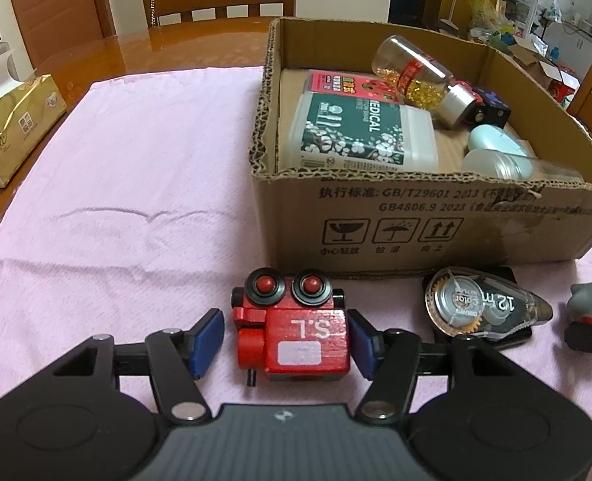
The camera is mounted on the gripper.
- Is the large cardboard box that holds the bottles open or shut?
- The large cardboard box is open at the top.
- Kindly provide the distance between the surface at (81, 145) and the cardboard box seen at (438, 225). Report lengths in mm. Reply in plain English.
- approx 303 mm
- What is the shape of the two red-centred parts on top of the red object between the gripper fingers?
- Round
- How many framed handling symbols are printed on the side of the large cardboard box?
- Three
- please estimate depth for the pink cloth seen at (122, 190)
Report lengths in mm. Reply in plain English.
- Its depth is about 213 mm.
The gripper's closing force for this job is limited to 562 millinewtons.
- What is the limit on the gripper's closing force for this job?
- The gripper's closing force is limited to 562 millinewtons.
